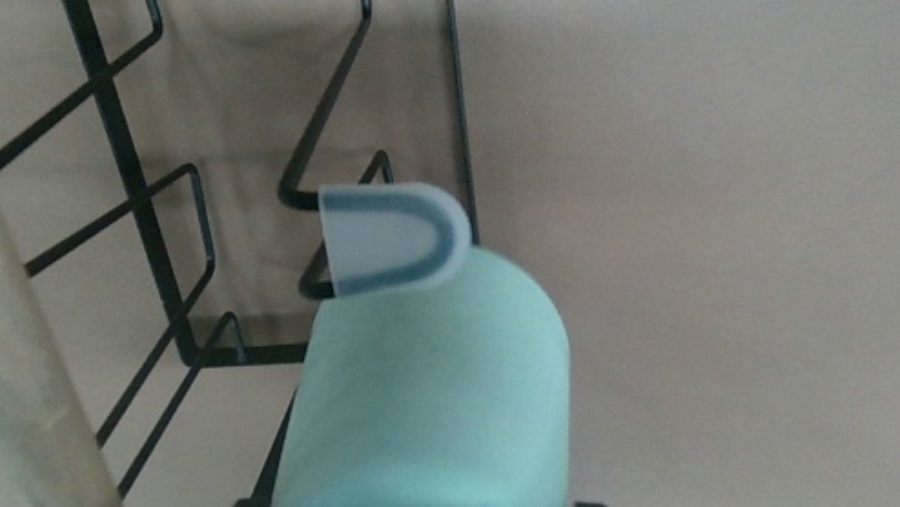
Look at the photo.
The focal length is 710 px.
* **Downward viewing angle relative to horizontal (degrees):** 65
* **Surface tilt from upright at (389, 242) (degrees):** 87
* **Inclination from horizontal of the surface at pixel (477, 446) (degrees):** 85
